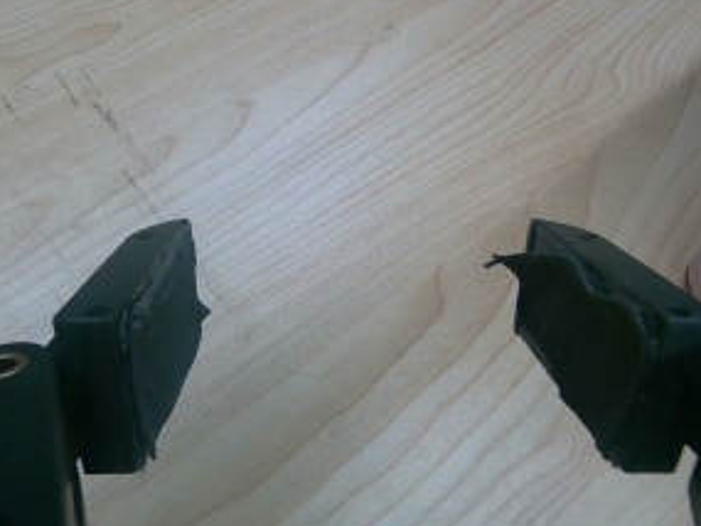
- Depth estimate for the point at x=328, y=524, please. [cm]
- The point at x=328, y=524 is at a depth of 15 centimetres.
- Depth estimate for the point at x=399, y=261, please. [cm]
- The point at x=399, y=261 is at a depth of 19 centimetres.
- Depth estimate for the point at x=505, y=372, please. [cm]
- The point at x=505, y=372 is at a depth of 19 centimetres.
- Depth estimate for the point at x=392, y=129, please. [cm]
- The point at x=392, y=129 is at a depth of 22 centimetres.
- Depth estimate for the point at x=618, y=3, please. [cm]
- The point at x=618, y=3 is at a depth of 29 centimetres.
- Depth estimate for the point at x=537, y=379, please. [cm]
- The point at x=537, y=379 is at a depth of 19 centimetres.
